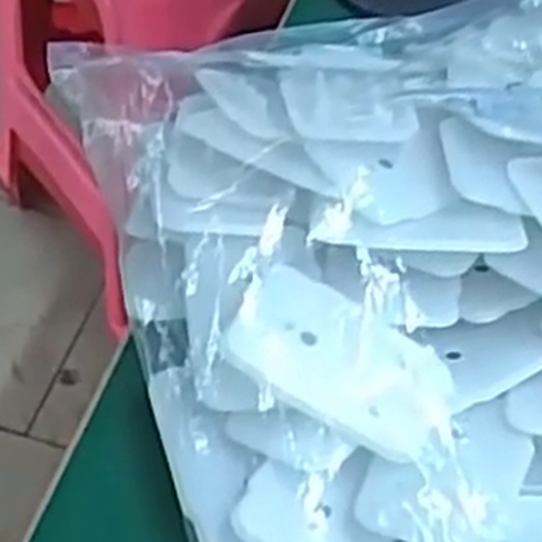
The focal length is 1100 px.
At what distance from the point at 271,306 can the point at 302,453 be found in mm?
46

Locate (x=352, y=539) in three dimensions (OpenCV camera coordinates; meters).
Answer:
(0.024, 0.079, 0.318)

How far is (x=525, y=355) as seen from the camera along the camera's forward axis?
0.35 metres

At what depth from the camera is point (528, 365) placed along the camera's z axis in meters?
0.35

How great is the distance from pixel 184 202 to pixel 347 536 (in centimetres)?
12.3

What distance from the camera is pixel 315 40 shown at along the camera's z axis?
0.42m

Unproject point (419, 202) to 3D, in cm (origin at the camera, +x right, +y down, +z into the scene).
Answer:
(4.8, -2.2, 36.1)

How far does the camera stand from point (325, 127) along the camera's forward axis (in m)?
0.36

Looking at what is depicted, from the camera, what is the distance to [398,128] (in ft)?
1.21

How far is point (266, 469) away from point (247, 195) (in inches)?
3.68

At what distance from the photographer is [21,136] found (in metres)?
1.21

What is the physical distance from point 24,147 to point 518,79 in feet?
2.95

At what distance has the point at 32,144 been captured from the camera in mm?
1206

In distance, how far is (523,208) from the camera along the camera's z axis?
0.36 m

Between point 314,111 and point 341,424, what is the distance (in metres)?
0.11

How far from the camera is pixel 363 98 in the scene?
38.4cm

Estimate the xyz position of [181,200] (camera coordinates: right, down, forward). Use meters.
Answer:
(-0.030, -0.023, 0.369)
